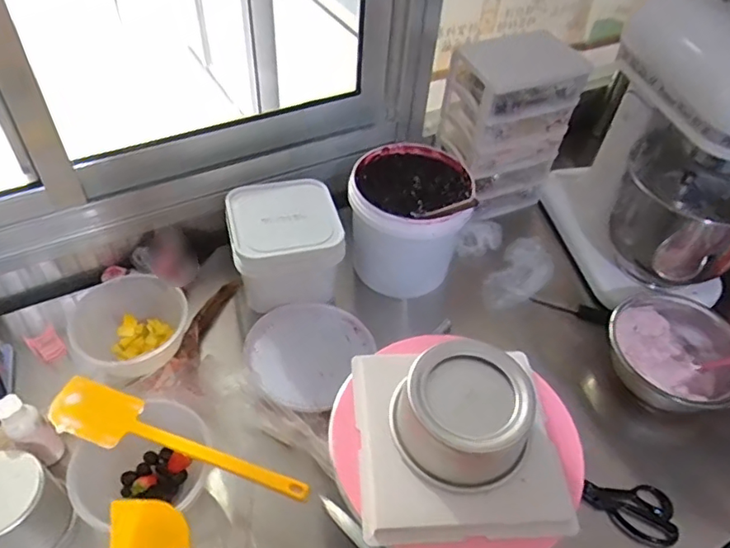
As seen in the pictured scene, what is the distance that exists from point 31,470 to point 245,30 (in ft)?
6.25

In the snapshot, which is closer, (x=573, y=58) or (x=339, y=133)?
(x=573, y=58)

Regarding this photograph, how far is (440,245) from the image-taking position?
91.8cm

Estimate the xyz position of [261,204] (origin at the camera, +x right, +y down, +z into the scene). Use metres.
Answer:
(-0.164, -0.110, 0.890)

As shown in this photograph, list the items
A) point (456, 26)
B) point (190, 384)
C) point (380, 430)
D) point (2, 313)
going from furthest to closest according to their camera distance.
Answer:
point (456, 26)
point (2, 313)
point (190, 384)
point (380, 430)

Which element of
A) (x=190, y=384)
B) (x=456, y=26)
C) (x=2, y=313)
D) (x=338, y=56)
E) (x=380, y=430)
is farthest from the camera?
(x=338, y=56)

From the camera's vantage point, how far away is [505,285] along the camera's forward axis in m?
0.95

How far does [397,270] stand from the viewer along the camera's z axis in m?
0.96

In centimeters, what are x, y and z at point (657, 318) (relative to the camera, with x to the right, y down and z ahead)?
(45.8, 6.9, 88.1)

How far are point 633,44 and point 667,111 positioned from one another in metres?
0.15

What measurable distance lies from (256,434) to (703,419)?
673 millimetres

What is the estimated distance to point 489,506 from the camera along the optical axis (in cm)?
59.3

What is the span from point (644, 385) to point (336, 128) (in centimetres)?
68.1

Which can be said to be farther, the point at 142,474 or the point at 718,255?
the point at 718,255

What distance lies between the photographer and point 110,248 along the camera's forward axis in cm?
93.5

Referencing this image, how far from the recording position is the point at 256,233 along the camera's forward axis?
2.777 feet

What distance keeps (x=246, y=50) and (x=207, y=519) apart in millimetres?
1921

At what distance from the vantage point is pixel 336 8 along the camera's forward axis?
1802mm

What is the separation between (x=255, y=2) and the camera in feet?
6.68

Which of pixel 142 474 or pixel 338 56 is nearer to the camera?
pixel 142 474

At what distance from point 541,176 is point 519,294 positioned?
26.3 centimetres

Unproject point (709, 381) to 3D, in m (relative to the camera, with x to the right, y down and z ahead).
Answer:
(0.509, 0.159, 0.832)

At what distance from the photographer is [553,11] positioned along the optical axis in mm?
1084
